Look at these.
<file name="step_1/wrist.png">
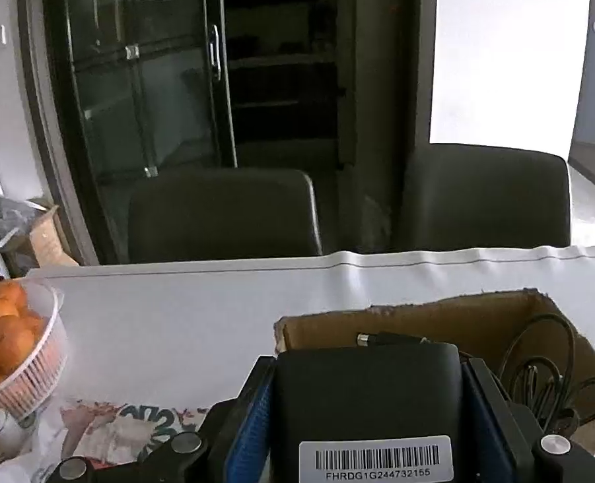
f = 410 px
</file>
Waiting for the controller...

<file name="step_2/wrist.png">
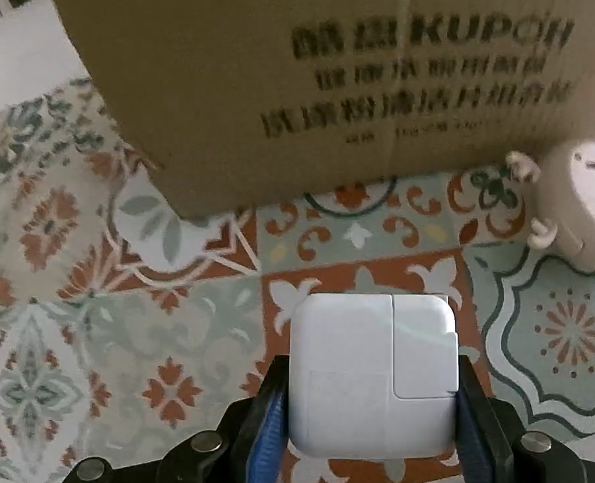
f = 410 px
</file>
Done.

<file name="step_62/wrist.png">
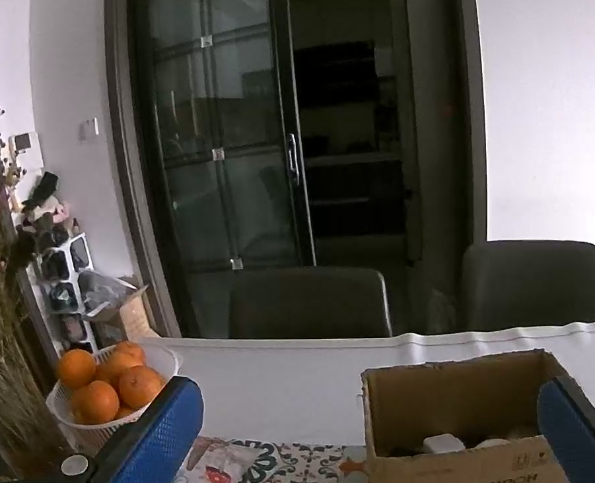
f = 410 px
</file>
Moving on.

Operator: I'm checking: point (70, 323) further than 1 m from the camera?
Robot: Yep.
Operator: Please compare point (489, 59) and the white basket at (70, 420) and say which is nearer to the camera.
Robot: white basket at (70, 420)
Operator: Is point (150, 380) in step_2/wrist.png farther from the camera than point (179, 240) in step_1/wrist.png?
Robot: Nope.
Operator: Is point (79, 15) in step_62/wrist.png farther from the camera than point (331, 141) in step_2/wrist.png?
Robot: Yep.
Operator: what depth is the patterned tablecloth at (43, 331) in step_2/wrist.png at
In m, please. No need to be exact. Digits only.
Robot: 0.2
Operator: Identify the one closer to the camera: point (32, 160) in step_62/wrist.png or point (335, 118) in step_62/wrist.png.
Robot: point (32, 160) in step_62/wrist.png
